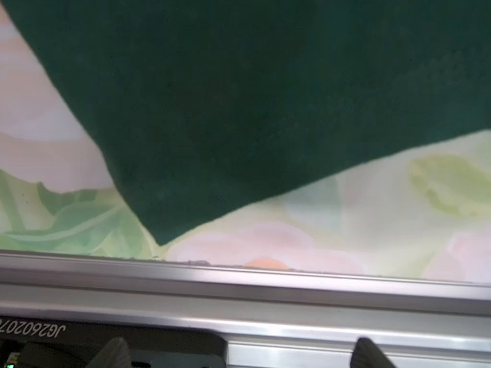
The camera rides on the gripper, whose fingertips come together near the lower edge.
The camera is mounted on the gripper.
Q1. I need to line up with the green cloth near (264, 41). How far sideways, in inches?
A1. right by 0.2 inches

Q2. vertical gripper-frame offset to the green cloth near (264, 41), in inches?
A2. up by 3.1 inches

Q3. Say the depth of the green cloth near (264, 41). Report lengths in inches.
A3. 3.0 inches

